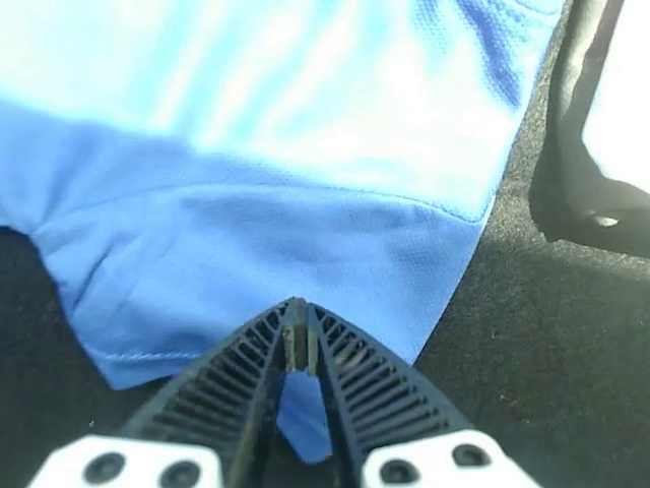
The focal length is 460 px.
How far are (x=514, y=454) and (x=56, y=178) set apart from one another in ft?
0.657

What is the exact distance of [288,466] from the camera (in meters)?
0.186

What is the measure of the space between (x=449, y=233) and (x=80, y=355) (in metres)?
0.142

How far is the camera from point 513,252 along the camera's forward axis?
170mm

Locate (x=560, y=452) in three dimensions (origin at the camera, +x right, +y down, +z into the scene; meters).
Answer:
(0.098, 0.088, 0.189)

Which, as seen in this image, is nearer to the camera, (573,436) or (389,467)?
(389,467)

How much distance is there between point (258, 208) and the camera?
0.148 m

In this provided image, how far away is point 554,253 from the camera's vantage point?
0.171 m

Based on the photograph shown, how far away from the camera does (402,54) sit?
152 mm

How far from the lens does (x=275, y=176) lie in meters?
0.146

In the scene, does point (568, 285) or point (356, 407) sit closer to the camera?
point (356, 407)

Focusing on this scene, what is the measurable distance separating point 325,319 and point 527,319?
96 mm

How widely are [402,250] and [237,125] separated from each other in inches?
2.65

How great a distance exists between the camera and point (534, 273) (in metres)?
0.172

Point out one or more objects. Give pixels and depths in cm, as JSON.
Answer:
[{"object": "dark shirt", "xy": [569, 183], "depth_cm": 14.9}, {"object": "blue shirt", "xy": [254, 235], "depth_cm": 15.0}]

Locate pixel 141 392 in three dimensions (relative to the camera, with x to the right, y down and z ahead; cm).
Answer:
(-6.9, 5.9, 17.8)

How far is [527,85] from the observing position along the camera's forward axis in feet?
0.504

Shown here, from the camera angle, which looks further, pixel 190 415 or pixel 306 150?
pixel 306 150
